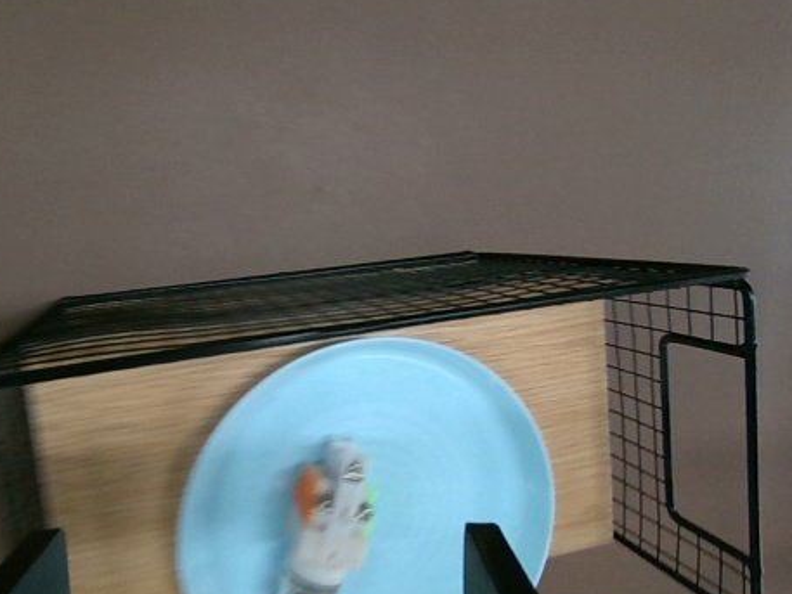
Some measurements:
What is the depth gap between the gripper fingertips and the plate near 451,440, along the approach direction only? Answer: About 0.176 m, forward only.
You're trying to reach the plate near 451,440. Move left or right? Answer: Right.
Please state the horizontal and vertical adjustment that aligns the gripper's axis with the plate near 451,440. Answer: The gripper should go 0.081 m to the right and 0.031 m down.
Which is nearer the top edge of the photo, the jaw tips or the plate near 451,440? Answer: The plate near 451,440 is nearer the top of the photo than the jaw tips.
